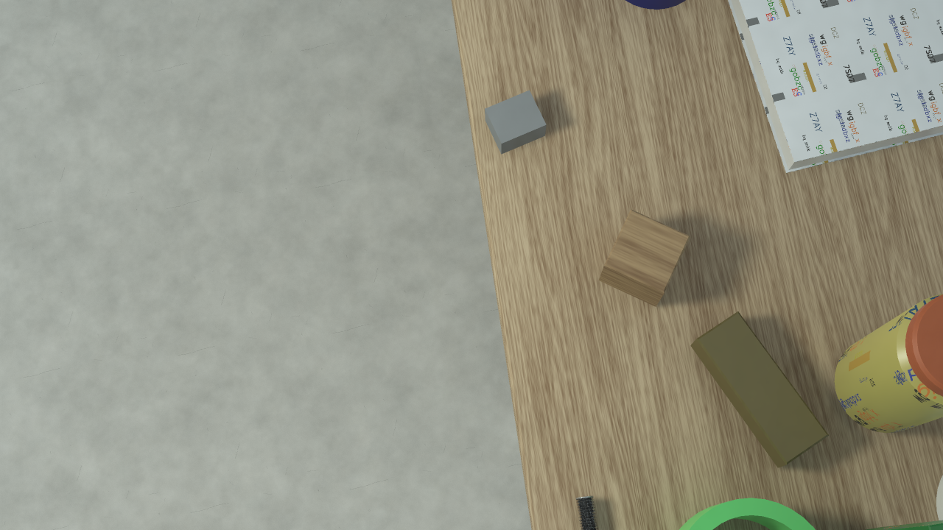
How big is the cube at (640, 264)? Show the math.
Actual size ≈ 5.3 cm
Edge pixels: (627, 293), (660, 222)
Size in pixels = √((660 − 627)² + (293 − 222)²) = 78 px
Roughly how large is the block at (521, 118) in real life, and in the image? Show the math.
Actual size ≈ 3.7 cm
Edge pixels: (491, 132), (539, 111)
Size in pixels = √((539 − 491)² + (132 − 111)²) = 52 px
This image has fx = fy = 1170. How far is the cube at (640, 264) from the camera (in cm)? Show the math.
Distance = focal length × actual size ÷ size in pixels = 1170 × 5.3 ÷ 78 = 79.5 cm
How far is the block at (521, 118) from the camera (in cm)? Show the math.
Distance = focal length × actual size ÷ size in pixels = 1170 × 3.7 ÷ 52 = 83.2 cm
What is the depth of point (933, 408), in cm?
66.7
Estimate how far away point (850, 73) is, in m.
0.819
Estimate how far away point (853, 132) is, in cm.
80.8
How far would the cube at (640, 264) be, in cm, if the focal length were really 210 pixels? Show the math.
Distance = focal length × actual size ÷ size in pixels = 210 × 5.3 ÷ 78 = 14.3 cm
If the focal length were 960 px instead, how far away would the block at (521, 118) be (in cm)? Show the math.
Distance = focal length × actual size ÷ size in pixels = 960 × 3.7 ÷ 52 = 68.3 cm
